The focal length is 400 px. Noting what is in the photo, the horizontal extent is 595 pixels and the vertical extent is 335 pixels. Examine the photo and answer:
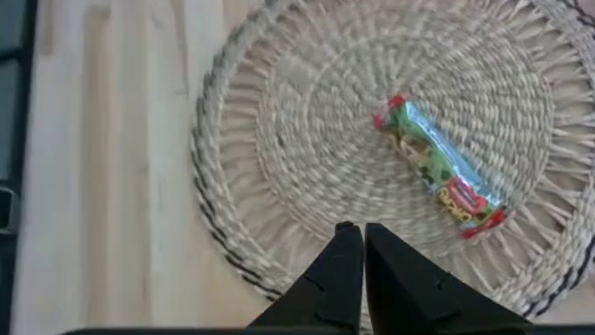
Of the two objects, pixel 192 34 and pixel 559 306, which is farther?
pixel 192 34

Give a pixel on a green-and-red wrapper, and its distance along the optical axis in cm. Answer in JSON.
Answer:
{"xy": [440, 166], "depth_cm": 29.4}

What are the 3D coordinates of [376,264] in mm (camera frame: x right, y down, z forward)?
(18, 22, 89)

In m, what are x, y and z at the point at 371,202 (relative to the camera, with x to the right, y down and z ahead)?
(0.061, 0.028, 0.327)

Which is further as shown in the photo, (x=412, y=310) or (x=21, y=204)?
(x=21, y=204)

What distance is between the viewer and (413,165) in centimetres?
31.3

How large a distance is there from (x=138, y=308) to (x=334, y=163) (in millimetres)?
208

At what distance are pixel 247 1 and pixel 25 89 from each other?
26.7cm

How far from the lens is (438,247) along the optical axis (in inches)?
11.93

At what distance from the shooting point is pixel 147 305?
35.4 cm

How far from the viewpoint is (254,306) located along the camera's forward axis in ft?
1.080

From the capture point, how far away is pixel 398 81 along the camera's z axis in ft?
1.156

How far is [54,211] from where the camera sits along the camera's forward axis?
411 millimetres

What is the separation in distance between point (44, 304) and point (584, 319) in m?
0.444

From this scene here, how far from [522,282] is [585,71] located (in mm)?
181

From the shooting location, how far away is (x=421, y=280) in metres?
0.071

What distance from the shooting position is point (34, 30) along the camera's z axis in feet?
1.645
